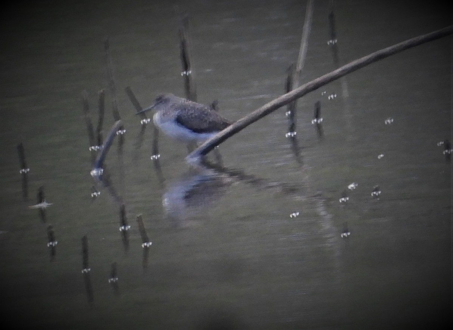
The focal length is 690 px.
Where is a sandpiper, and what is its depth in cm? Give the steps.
Location: (186, 118)
Opposite edges: (142, 109), (227, 126)
Size in pixels = √((227 − 142)² + (126 − 109)²) = 87 px
Real size ≈ 19.5 cm
Distance from the camera = focal length × real size / size in pixels = 690 × 19.5 / 87 = 154.7 cm
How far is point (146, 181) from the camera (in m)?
1.537
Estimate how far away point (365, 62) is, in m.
1.550
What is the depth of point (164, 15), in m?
1.587
